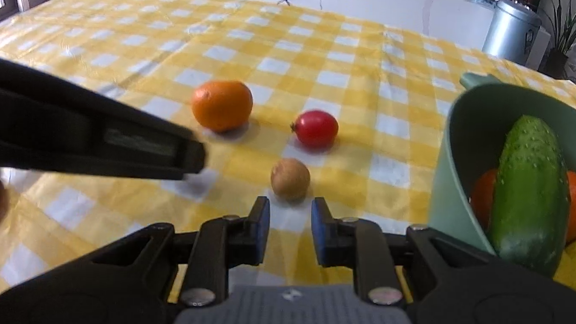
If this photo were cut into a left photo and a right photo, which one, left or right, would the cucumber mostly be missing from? left
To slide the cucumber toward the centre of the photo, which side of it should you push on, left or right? right
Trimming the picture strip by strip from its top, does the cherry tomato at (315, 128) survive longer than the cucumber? no
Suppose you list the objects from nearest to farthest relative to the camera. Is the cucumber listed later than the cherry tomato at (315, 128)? no
